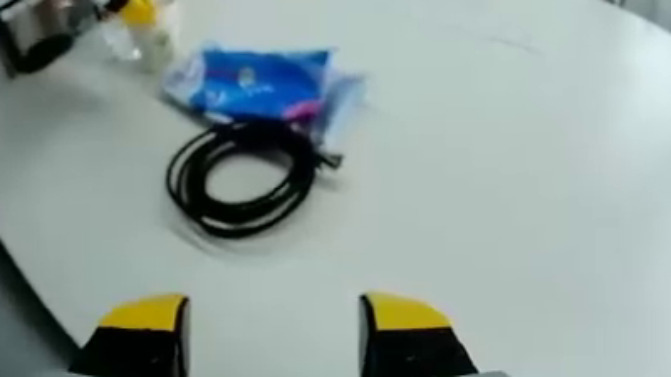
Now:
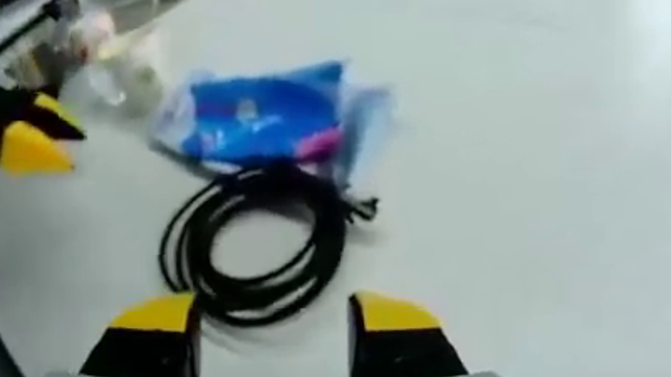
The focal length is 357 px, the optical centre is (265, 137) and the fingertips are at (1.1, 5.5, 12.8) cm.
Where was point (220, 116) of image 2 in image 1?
[225, 80]
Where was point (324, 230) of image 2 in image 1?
[298, 173]
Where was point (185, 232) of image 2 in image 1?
[186, 165]
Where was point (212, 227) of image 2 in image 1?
[208, 163]
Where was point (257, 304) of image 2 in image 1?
[240, 220]
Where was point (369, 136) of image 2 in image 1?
[342, 111]
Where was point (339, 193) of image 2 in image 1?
[314, 148]
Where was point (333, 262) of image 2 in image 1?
[302, 196]
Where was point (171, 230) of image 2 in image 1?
[175, 162]
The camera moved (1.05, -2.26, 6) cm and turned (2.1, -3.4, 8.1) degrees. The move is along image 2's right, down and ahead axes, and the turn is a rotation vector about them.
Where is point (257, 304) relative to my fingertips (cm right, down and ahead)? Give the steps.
Match in image 1: (240, 220)
Lens distortion: too large to triangulate
Depth by eye ≈ 17.4 cm
Right of the camera ≈ -0.4 cm
Down from the camera ≈ 8.8 cm
From the fingertips = (right, down, depth) − fingertips = (-0.4, 8.8, 17.4) − (1.1, 5.5, 12.8) = (-1.5, 3.3, 4.6) cm
Between the fingers? no
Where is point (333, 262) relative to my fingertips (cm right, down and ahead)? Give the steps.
Match in image 1: (302, 196)
Lens distortion: too large to triangulate
Depth by eye ≈ 17.4 cm
Right of the camera ≈ 3.5 cm
Down from the camera ≈ 6.5 cm
From the fingertips = (right, down, depth) − fingertips = (3.5, 6.5, 17.4) − (1.1, 5.5, 12.8) = (2.4, 1.0, 4.6) cm
Between the fingers? no
